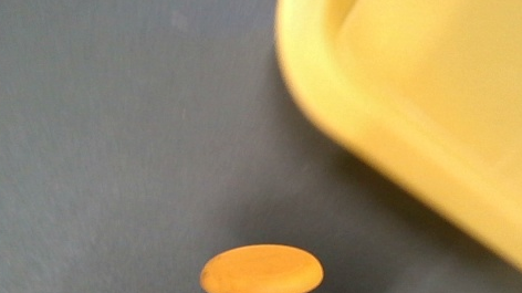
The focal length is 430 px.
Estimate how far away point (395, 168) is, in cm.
13.9
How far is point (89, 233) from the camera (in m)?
0.161
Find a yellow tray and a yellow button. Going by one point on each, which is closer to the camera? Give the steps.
Yellow tray: pixel (469, 66), depth ≈ 16.0 cm
Yellow button: pixel (260, 279), depth ≈ 13.3 cm
Compare the depths: 13.3 < 16.0
Closer to the camera: yellow button
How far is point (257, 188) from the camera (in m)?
0.163
